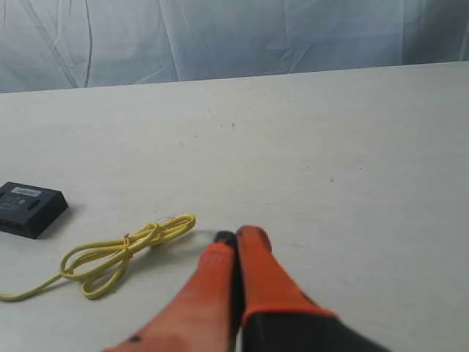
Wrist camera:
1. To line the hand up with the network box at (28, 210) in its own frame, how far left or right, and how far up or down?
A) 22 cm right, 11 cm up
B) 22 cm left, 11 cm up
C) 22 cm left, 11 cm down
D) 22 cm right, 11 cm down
C) 22 cm left, 11 cm down
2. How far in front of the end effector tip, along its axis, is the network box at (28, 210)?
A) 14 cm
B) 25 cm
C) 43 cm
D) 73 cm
B) 25 cm
